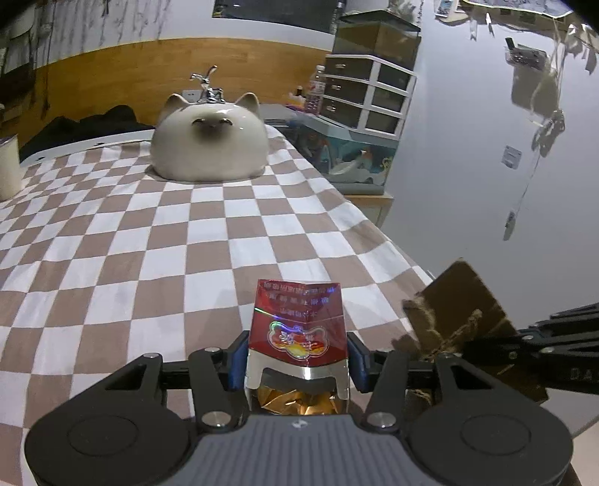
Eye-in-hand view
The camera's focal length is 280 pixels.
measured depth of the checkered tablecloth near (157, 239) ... 0.235m
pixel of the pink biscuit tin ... Pink biscuit tin not found
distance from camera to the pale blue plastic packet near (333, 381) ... Not in view
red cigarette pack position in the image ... (300, 325)
